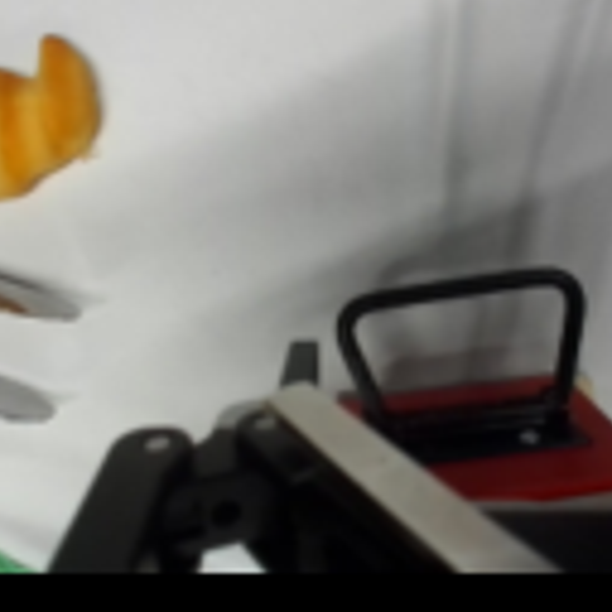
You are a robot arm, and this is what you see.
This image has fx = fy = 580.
[INFO] the spot at (436, 286) depth from viewpoint (meters): 0.261
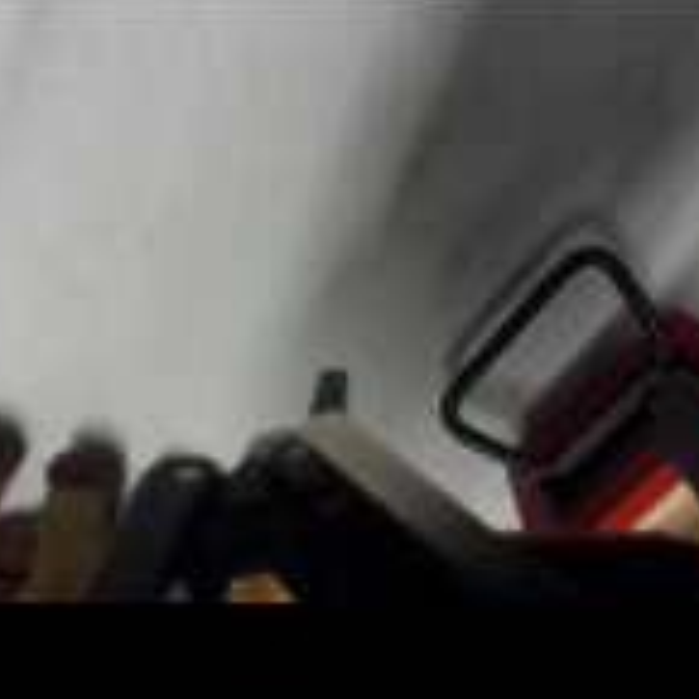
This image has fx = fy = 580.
[INFO] the spot at (282, 26) depth from viewpoint (meters): 0.241
